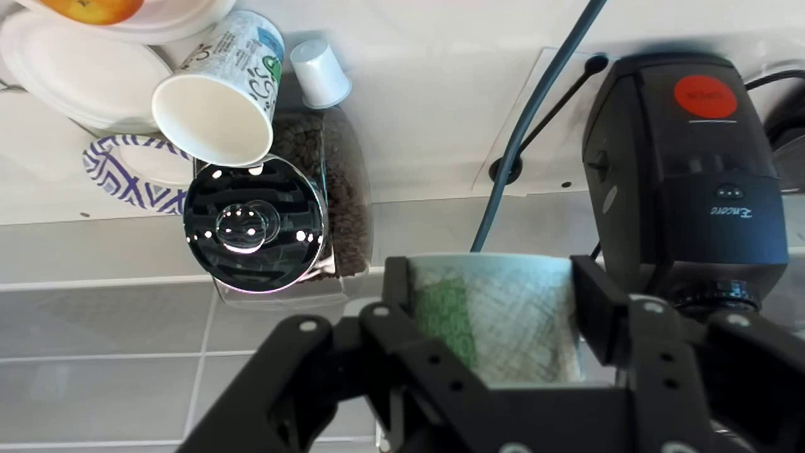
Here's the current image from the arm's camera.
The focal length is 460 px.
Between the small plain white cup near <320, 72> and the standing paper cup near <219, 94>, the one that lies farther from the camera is the small plain white cup.
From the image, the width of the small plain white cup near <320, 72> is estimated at 1.6 inches.
